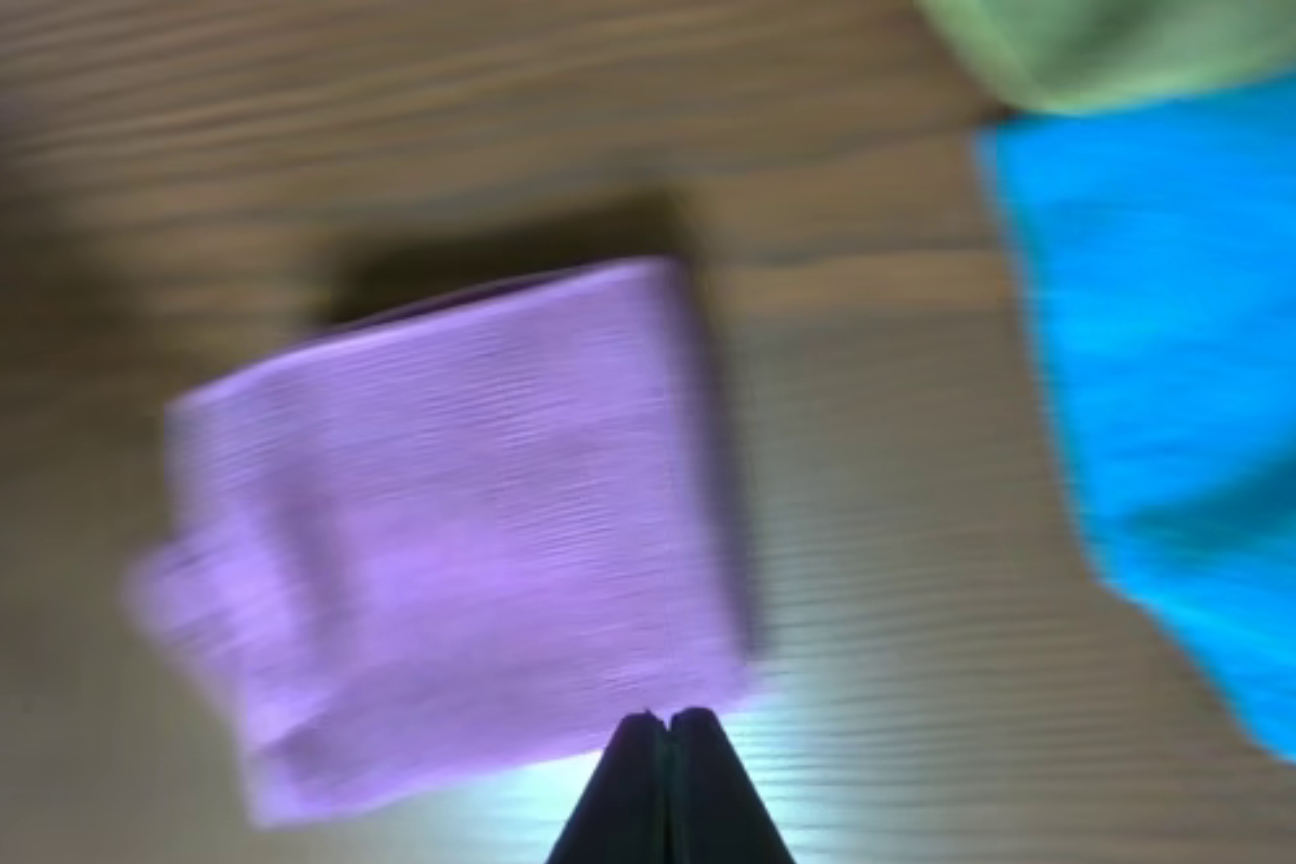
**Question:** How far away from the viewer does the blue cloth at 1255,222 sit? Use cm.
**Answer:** The blue cloth at 1255,222 sits about 18.6 cm away.

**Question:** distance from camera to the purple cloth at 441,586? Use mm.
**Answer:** 227 mm, roughly.

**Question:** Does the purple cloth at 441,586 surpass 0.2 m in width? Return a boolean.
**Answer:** False

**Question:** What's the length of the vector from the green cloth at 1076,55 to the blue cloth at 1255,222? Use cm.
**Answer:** I'd say 5.5 cm.

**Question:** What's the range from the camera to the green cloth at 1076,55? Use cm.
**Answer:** Estimated at 19.2 cm.

